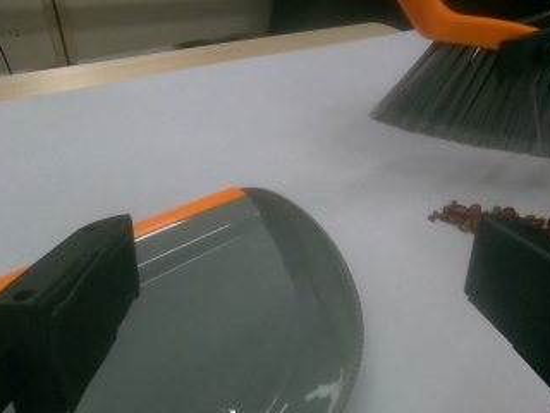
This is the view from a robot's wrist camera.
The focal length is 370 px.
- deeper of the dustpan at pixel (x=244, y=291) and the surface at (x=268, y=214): surface at (x=268, y=214)
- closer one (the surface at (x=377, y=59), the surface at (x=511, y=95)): surface at (x=511, y=95)
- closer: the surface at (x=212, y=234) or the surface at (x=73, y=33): surface at (x=212, y=234)
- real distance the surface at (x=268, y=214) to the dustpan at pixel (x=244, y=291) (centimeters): 5
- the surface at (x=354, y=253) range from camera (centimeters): 23
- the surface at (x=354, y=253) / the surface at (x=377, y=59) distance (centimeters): 35
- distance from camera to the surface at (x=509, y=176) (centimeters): 32
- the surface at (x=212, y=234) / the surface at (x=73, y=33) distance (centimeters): 135
